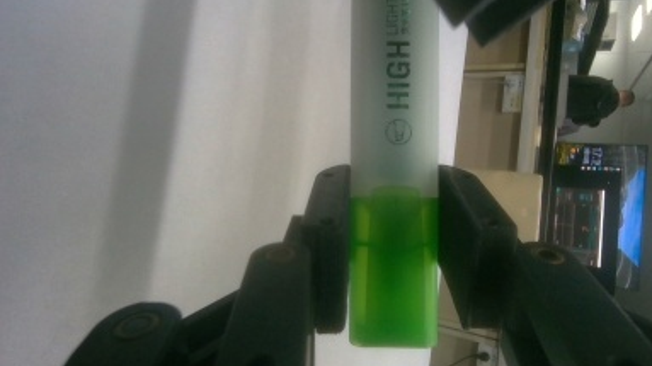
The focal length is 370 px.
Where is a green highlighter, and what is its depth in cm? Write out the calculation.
Location: (394, 14)
Opposite edges: (350, 156), (435, 156)
Span in the image = 435 - 350 = 85 px
Actual span ≈ 2.0 cm
Distance from the camera = focal length * actual span / span in the image = 370 * 2.0 / 85 = 8.7 cm
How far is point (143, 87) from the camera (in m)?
0.110
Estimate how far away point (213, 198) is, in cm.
13.9
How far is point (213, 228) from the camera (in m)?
0.140
